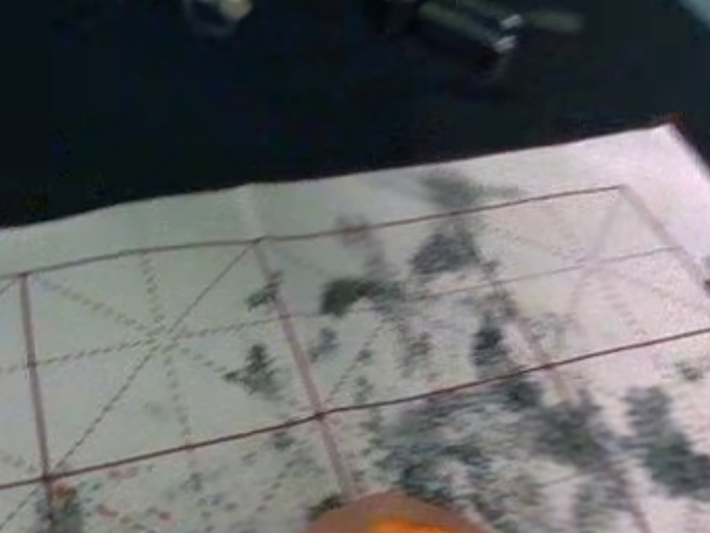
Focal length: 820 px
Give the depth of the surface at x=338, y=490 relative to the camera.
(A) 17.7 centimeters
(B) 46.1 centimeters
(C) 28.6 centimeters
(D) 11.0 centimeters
(C) 28.6 centimeters

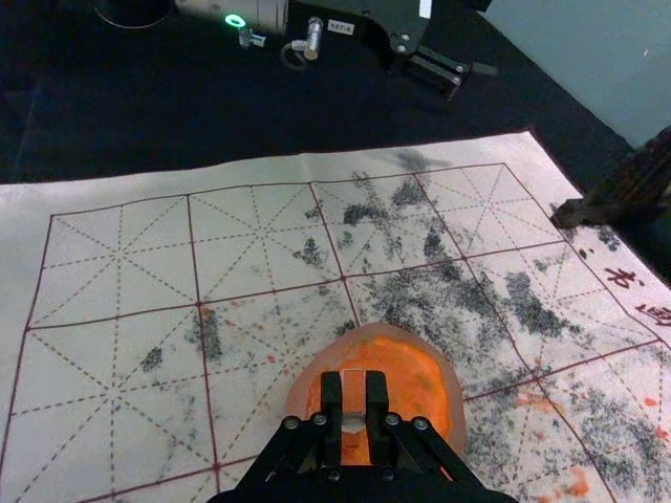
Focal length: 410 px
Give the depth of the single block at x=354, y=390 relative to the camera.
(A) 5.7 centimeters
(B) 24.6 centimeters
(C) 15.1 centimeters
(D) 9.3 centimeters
(C) 15.1 centimeters

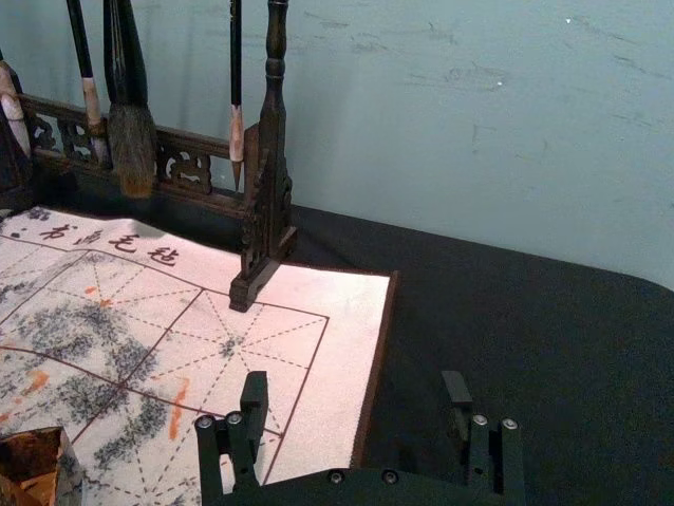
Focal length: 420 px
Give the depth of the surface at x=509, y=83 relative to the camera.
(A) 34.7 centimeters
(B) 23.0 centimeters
(A) 34.7 centimeters

